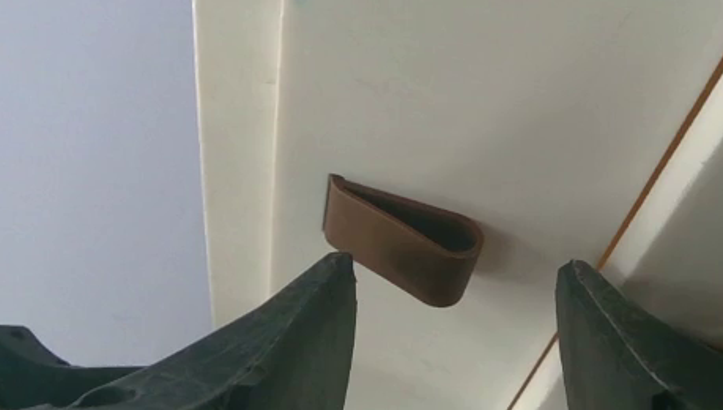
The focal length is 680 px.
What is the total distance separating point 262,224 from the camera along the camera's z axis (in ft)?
0.582

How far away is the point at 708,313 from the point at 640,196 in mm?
29

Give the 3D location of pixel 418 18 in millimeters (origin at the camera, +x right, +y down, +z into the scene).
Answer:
(10, -32, 118)

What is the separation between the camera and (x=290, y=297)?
120 millimetres

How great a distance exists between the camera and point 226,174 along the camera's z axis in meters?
0.169

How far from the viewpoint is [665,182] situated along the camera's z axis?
119 mm

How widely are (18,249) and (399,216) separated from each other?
51.9 centimetres

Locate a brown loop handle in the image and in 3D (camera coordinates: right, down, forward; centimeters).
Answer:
[407, 240], at (1.0, 0.8, 14.6)

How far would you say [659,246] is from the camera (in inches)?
4.83

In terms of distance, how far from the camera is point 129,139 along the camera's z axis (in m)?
0.590

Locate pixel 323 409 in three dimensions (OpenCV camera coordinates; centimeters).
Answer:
(-0.6, 3.4, 11.7)

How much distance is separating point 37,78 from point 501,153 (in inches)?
21.97

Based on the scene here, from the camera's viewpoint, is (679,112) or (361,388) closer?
(679,112)

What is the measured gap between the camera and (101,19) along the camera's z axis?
602 mm

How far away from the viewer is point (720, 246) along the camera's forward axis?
0.117 meters

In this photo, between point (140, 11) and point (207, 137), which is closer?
point (207, 137)

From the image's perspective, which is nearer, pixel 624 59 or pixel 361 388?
pixel 624 59

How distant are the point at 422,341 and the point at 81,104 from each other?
0.489 m
